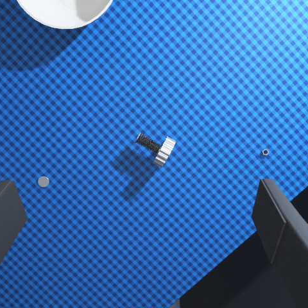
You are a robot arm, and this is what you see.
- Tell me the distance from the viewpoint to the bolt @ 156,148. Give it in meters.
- Somewhere near 0.403 m.
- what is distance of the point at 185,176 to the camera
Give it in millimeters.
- About 437 mm from the camera.
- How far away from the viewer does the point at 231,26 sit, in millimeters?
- About 409 mm from the camera.
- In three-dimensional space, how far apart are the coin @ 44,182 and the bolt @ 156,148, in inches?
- Estimated: 7.9 in.
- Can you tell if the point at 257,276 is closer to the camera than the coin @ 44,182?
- no
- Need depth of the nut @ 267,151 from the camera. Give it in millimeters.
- It's roughly 424 mm from the lens.
